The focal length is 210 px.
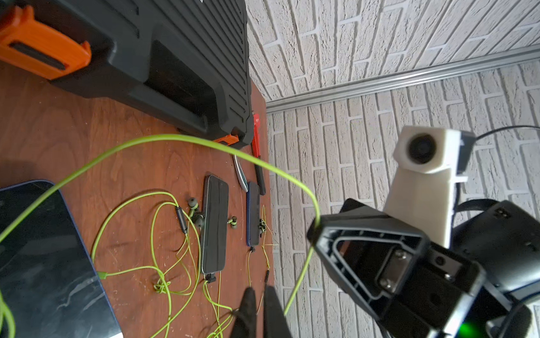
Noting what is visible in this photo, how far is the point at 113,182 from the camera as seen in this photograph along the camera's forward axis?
0.666ft

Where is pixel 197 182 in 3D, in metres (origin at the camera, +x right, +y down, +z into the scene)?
(-0.116, 0.021, 0.338)

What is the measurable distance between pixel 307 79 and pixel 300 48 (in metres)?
0.139

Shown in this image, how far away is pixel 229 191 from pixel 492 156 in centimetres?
73.2

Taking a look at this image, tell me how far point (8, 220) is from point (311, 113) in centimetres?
78.7

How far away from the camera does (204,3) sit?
0.255 meters

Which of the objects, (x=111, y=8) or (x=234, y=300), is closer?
(x=111, y=8)

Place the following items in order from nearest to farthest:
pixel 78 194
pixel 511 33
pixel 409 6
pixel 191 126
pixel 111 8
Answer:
pixel 111 8
pixel 78 194
pixel 191 126
pixel 409 6
pixel 511 33

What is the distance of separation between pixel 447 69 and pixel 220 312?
33.77 inches

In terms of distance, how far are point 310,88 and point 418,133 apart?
0.646 metres

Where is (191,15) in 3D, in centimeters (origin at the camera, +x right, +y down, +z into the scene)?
(-8.4, -15.3, 22.6)

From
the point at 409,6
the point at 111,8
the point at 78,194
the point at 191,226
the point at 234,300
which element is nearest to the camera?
the point at 111,8

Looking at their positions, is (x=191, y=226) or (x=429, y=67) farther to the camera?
(x=429, y=67)

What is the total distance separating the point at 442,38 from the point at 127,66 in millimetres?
736

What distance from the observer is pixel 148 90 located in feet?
0.632

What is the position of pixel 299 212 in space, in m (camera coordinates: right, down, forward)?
(0.103, 0.146, 0.778)

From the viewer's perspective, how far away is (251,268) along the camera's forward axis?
50.5 centimetres

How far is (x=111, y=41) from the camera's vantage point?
0.133 metres

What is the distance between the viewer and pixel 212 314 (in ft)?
1.100

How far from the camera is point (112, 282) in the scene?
19.1 cm

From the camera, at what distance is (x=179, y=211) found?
0.283m

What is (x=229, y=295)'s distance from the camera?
39.4 cm

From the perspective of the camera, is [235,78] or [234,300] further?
[234,300]
